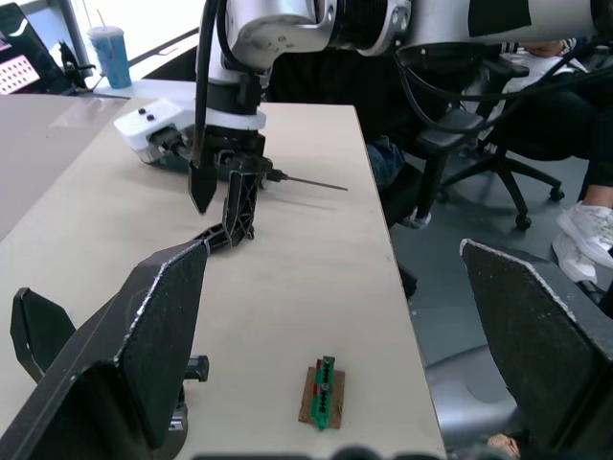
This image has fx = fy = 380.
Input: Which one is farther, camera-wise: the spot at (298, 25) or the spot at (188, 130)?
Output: The spot at (188, 130)
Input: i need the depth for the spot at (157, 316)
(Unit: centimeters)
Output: 7.0 cm
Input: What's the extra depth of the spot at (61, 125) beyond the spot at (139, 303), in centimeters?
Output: 52.1 cm
